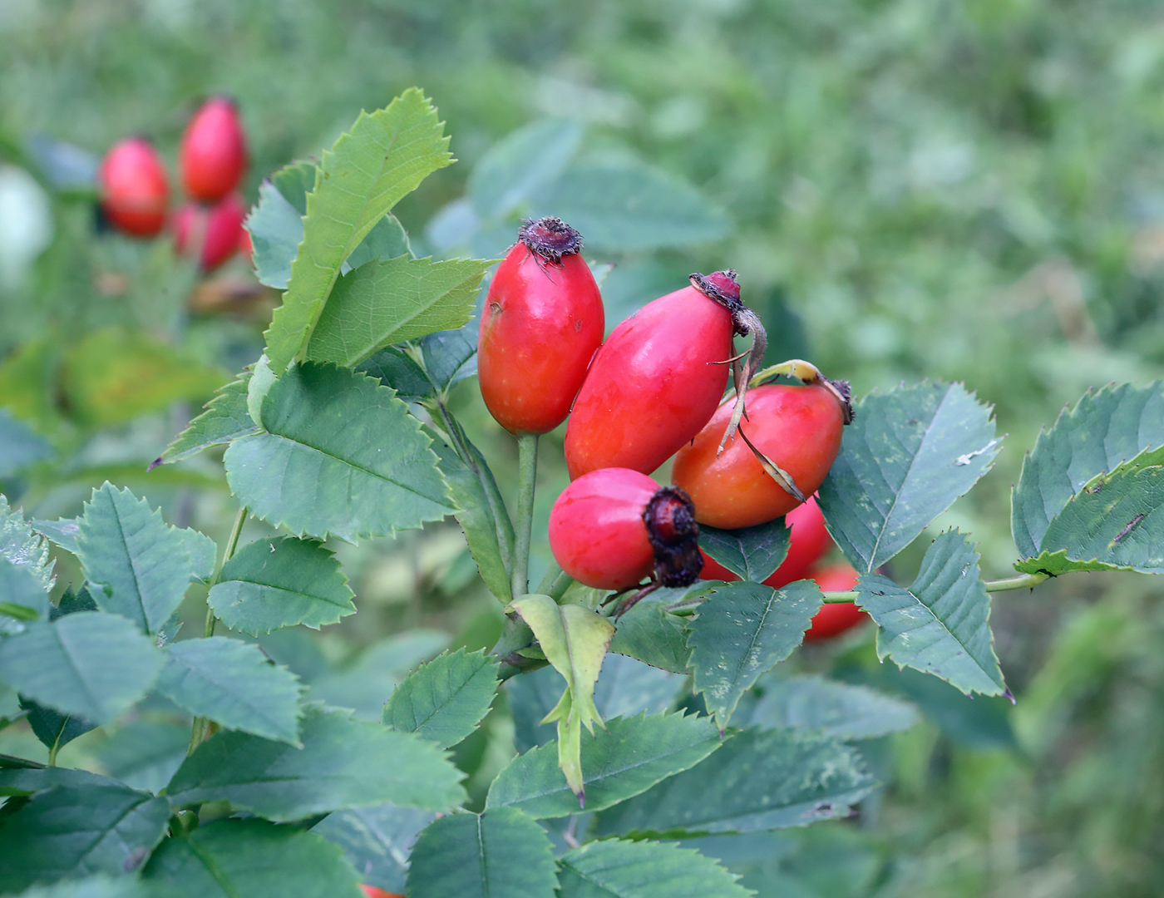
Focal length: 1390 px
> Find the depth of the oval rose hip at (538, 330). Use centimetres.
About 13 cm.
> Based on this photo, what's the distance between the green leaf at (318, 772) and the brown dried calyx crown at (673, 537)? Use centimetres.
About 4 cm apart.
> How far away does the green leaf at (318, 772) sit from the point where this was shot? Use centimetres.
11 cm or so.
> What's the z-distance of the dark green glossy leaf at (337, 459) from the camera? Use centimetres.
Close to 13 cm.
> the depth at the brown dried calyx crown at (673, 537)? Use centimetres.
12 cm from the camera.
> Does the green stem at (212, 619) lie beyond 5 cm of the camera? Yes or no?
Yes
